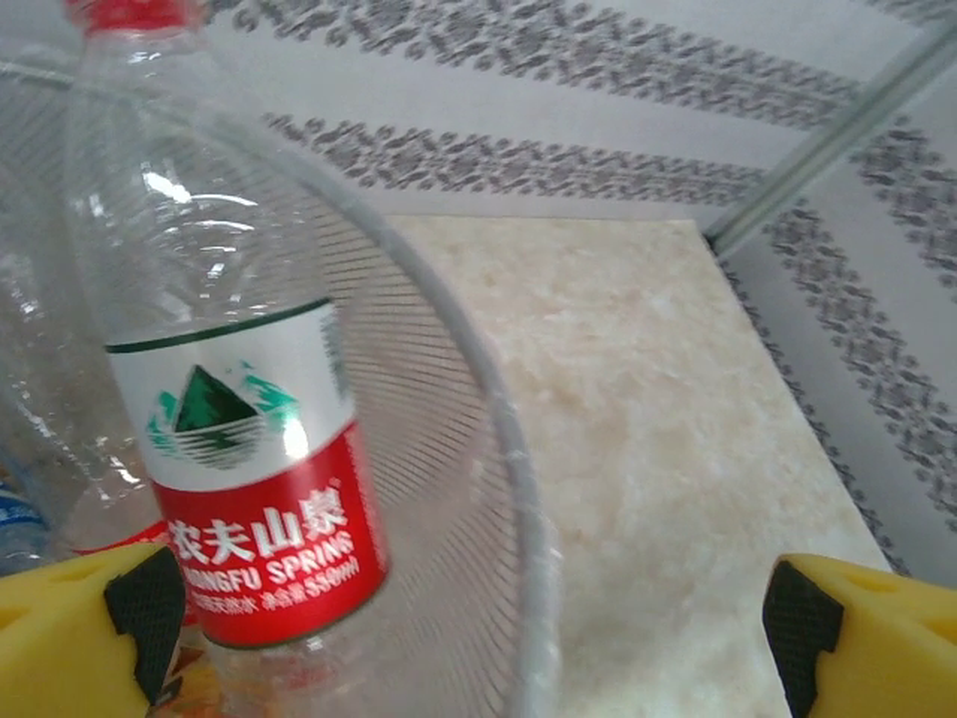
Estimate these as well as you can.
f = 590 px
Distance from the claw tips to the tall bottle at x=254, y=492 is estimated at 8 cm.
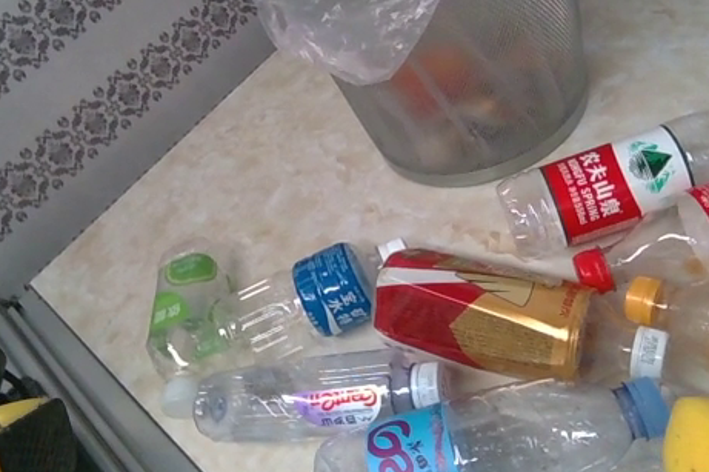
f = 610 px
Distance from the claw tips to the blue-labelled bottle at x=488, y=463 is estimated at 26 cm.
